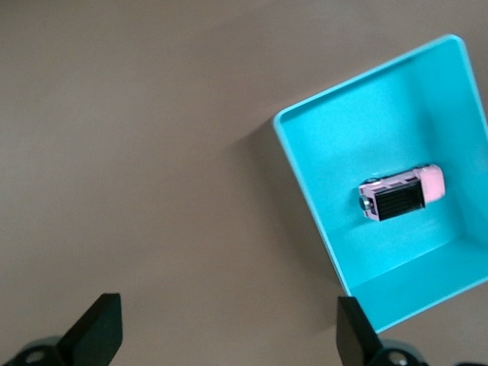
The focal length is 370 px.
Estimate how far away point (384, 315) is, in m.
0.51
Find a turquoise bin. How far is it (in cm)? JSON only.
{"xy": [411, 112], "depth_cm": 54.3}
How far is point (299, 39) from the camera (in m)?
0.50
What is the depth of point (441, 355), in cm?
62.3
